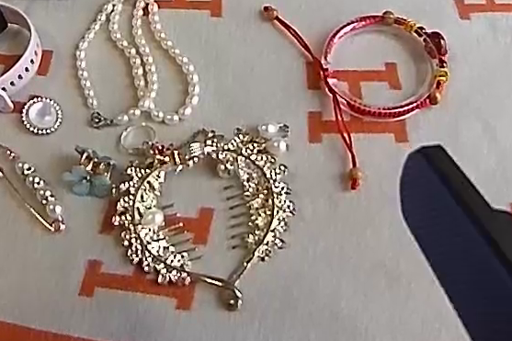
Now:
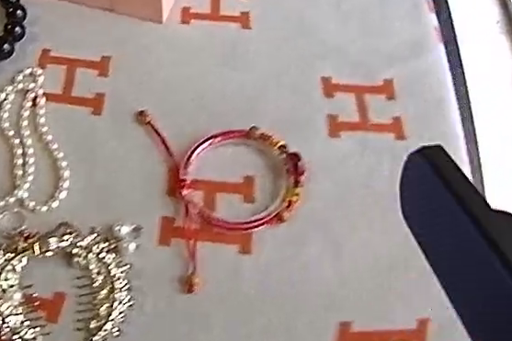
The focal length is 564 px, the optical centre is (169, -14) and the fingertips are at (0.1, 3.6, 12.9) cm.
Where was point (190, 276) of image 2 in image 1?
[351, 170]
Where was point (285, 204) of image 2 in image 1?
[434, 86]
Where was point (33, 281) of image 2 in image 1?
[174, 199]
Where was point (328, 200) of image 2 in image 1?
[471, 83]
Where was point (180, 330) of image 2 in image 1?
[348, 233]
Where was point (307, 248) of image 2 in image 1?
[462, 132]
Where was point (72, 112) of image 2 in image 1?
[189, 17]
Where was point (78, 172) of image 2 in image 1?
[207, 76]
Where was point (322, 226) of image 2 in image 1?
[471, 109]
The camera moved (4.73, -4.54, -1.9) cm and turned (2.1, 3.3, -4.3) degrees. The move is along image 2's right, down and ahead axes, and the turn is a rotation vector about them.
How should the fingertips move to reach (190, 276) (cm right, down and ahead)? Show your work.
Match in image 1: (351, 170)
Lens distortion: too large to triangulate
Depth ≈ 24.1 cm
Right of the camera ≈ 1.0 cm
Down from the camera ≈ 13.7 cm
Offset = (right, down, depth) - fingertips = (1.0, 13.7, 24.1) - (0.1, 3.6, 12.9) = (0.9, 10.1, 11.2) cm
Between the fingers? no
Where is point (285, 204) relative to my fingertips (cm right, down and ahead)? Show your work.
Match in image 1: (434, 86)
Lens distortion: too large to triangulate
Depth ≈ 26.5 cm
Right of the camera ≈ 5.8 cm
Down from the camera ≈ 11.0 cm
Offset = (right, down, depth) - fingertips = (5.8, 11.0, 26.5) - (0.1, 3.6, 12.9) = (5.7, 7.4, 13.6) cm
Between the fingers? no
